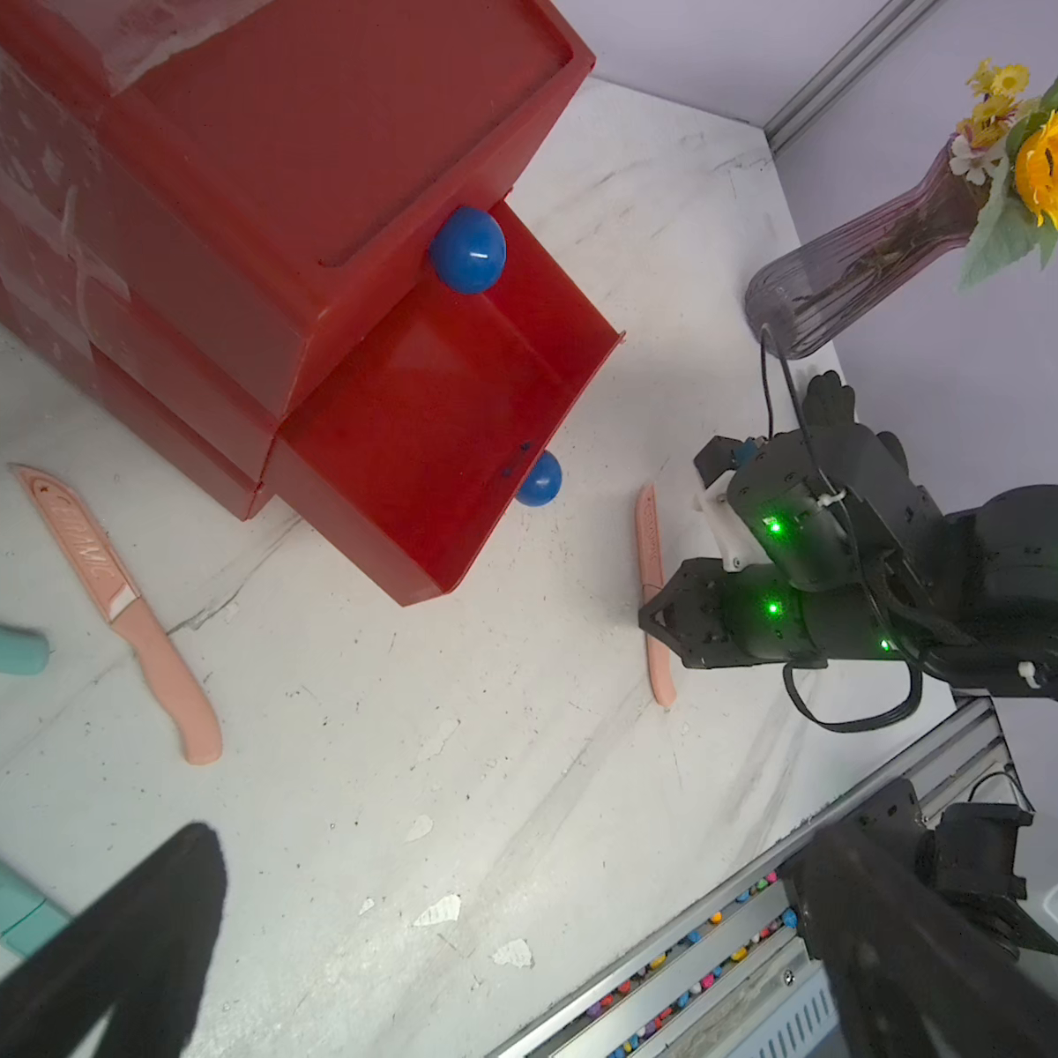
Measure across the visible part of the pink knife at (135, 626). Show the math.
True size ≈ 16.5 cm
Edges: (44, 473), (215, 760)
Apparent size = √((215 - 44)² + (760 - 473)²) = 334 px
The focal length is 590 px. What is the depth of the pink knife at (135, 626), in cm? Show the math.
Depth = focal length · true size / apparent size = 590 · 16.5 / 334 = 29.1 cm
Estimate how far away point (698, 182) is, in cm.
66.5
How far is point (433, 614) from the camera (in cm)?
39.4
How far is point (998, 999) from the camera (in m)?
0.061
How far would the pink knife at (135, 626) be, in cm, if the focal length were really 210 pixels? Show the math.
Depth = focal length · true size / apparent size = 210 · 16.5 / 334 = 10.4 cm
